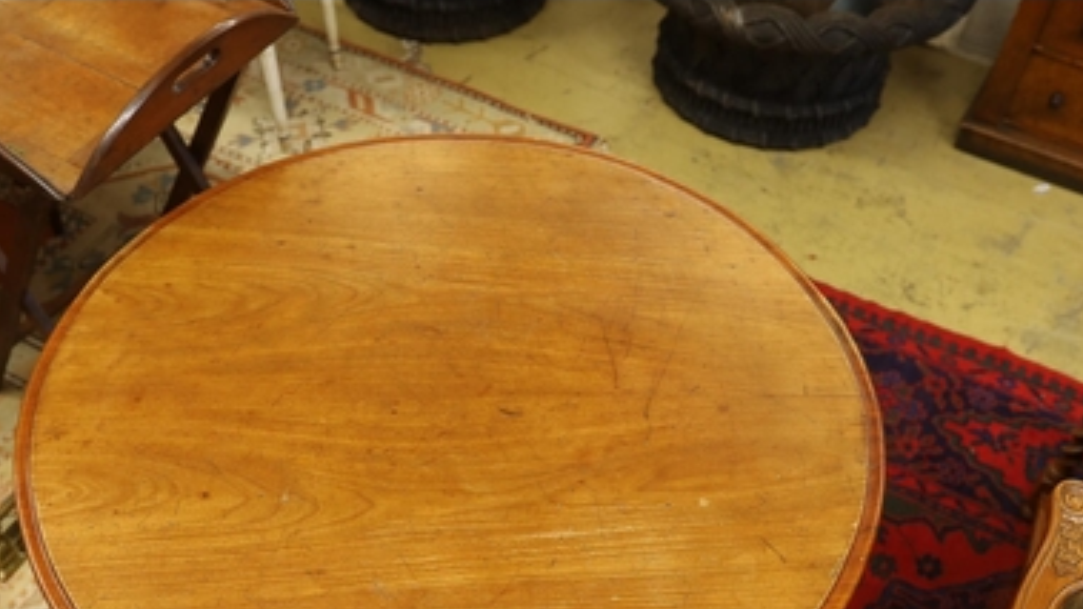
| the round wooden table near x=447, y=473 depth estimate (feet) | 5 |
